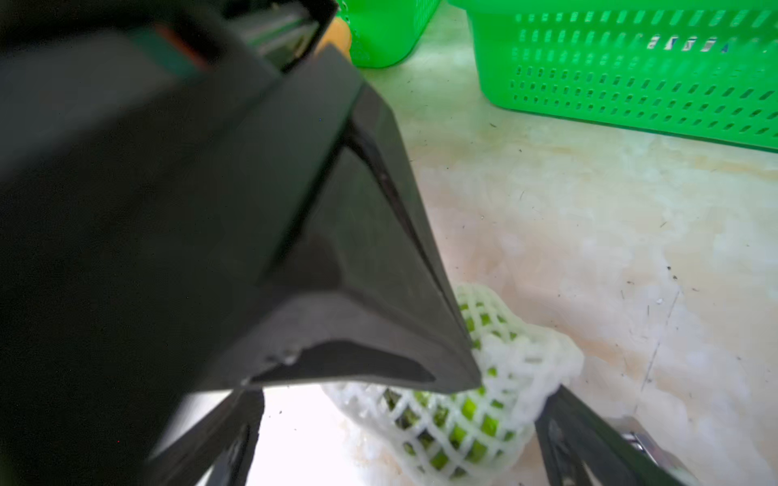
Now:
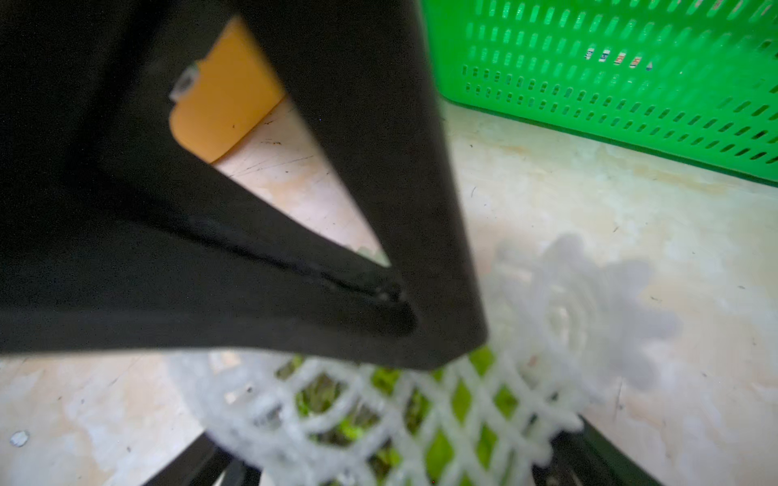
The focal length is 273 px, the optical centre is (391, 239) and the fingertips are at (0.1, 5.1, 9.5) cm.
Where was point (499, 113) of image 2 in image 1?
[547, 115]
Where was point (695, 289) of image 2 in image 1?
[742, 281]
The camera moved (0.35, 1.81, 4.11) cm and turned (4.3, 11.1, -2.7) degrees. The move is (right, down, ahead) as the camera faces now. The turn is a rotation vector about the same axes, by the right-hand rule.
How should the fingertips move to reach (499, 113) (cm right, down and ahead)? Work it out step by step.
In image 1: (547, 115)
Lens distortion: small
With the camera's turn undone = (547, 115) rotated by (-4.3, -11.1, 2.7) degrees = (484, 154)
Shift in y = 154 - 113 = 41 px
Pixels from centre = 154 - 239 = -85 px
Depth = (focal length * move down - pixels from centre * move ahead) / shift = (273 * 1.81 - (-85) * 4.11) / 41 = (494.13 - (-349.35)) / 41 = 843.48 / 41 = 20.6 cm
Right of the camera ~ 8.1 cm
Down from the camera ~ -8.9 cm
Offset = (right, down, depth) - fingertips = (8.1, -8.9, 20.6) - (0.1, 5.1, 9.5) = (8.0, -14.0, 11.1) cm
If I closed now, would that point be between the fingertips? no
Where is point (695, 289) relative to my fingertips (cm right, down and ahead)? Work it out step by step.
In image 1: (742, 281)
Lens distortion: small
With the camera's turn undone = (742, 281) rotated by (-4.3, -11.1, 2.7) degrees = (630, 305)
Shift in x = 630 - 695 = -65 px
Pixels from centre = 630 - 391 = 239 px
Depth = (focal length * move right - pixels from centre * move ahead) / shift = (273 * 0.35 - 239 * 4.11) / (-65) = (95.55 - 982.29) / (-65) = -886.74 / (-65) = 13.6 cm
Right of the camera = (x - centre x) * depth / focal length = (695 - 391) * 13.6 / 273 = 15.1 cm
Down from the camera = (y - centre y) * depth / focal length = (289 - 239) * 13.6 / 273 = 2.5 cm
Offset = (right, down, depth) - fingertips = (15.1, 2.5, 13.6) - (0.1, 5.1, 9.5) = (15.0, -2.6, 4.1) cm
If I closed now, would that point be between the fingertips? no
